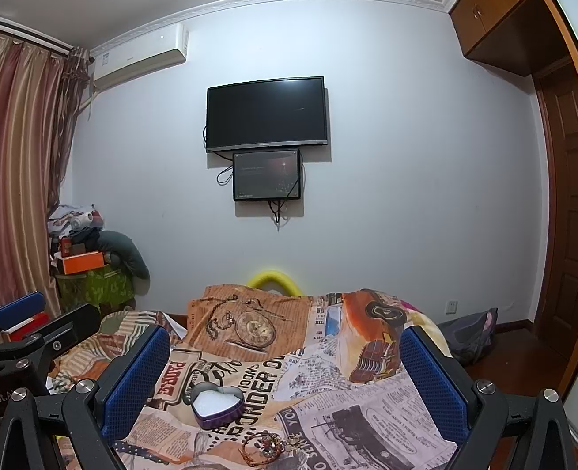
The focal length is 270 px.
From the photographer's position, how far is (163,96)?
1.63 metres

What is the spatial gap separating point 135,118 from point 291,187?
51.42 inches

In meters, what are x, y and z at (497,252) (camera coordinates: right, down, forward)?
(1.479, 0.093, 1.511)

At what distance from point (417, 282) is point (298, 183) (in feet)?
3.19

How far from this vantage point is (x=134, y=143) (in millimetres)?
1689

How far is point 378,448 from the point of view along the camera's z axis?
0.954ft

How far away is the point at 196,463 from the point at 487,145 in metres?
2.12

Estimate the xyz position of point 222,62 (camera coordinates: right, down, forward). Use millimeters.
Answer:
(-444, -1192, 1563)

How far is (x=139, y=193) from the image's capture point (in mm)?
1720

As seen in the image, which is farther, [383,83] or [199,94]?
[199,94]

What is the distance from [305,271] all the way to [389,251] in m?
0.54

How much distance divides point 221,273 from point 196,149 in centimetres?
83.1

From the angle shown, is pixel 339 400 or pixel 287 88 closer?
pixel 339 400

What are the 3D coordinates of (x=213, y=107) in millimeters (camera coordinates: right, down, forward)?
(-468, -805, 1533)

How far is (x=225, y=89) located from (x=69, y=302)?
5.736 ft

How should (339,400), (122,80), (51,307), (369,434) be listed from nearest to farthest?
(369,434)
(339,400)
(51,307)
(122,80)

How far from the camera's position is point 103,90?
1.67m

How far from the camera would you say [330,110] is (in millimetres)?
1541

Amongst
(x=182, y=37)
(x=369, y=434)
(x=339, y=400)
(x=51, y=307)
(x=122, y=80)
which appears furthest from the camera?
(x=122, y=80)

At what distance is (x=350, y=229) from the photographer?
160.9 centimetres

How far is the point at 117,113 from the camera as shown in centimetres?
167.9

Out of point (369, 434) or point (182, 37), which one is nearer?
point (369, 434)

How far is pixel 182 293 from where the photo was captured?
1.76 meters
